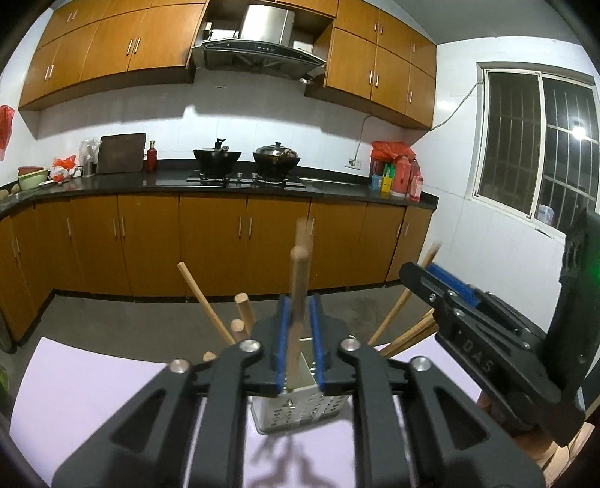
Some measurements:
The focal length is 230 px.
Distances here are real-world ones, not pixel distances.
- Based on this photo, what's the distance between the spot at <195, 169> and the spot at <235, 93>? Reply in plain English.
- Roughly 0.67m.
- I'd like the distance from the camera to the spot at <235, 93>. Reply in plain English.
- Its depth is about 1.44m.
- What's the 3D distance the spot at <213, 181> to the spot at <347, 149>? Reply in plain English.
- It comes to 1.27m.
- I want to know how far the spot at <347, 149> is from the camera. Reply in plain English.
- The depth is 1.94m.
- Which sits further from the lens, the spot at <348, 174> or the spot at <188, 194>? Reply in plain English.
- The spot at <348, 174>, by depth.
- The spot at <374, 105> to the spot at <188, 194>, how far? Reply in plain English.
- It's about 1.54m.
